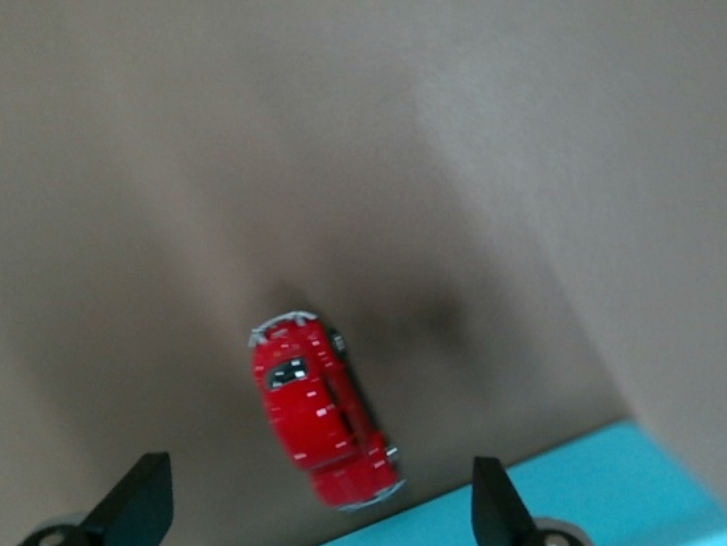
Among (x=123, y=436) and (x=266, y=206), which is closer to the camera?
(x=266, y=206)

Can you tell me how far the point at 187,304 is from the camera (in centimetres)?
28.3

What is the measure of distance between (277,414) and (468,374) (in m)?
0.10

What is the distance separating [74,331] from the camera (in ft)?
0.97

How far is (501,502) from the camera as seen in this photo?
12.0 cm

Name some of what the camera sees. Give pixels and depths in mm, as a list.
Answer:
- red beetle toy (321, 412): 243 mm

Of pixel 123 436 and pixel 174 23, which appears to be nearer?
pixel 174 23

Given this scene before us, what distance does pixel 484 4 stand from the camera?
0.23 m

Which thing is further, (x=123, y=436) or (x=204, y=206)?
(x=123, y=436)

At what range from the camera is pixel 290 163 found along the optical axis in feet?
0.85

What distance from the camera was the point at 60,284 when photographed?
290 millimetres

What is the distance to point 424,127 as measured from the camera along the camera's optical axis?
249 millimetres

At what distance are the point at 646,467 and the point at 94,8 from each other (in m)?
0.34

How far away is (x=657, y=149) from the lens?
237 millimetres

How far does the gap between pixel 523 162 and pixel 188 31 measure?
17.7 cm

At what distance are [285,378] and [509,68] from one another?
0.18 meters

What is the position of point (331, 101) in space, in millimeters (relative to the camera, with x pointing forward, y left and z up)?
(252, 16, 84)

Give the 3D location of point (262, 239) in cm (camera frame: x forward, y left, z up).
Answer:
(27.0, 5.3, 1.8)
